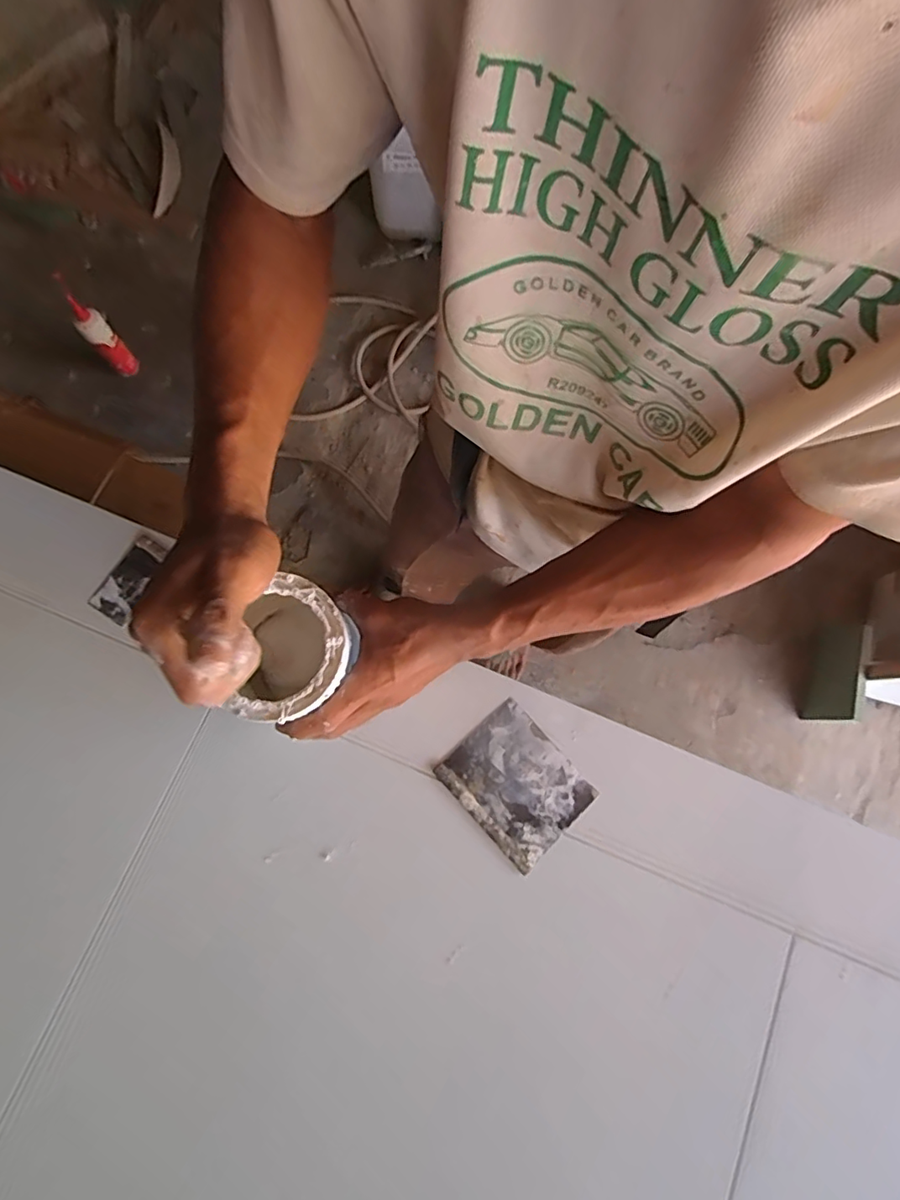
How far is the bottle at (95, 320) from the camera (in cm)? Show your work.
Opposite edges: (53, 278), (139, 368)
Actual span ≈ 31.1 cm
Span in the image = √((139 − 53)² + (368 − 278)²) = 124 px
Focal length ≈ 540 px
Depth = focal length × actual span ÷ span in the image = 540 × 31.1 ÷ 124 = 135.4 cm
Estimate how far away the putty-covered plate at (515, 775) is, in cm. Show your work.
Opposite edges: (468, 732), (561, 836)
Actual span ≈ 12.8 cm
Span in the image = √((561 − 468)² + (836 − 732)²) = 140 px
Depth = focal length × actual span ÷ span in the image = 540 × 12.8 ÷ 140 = 49.4 cm
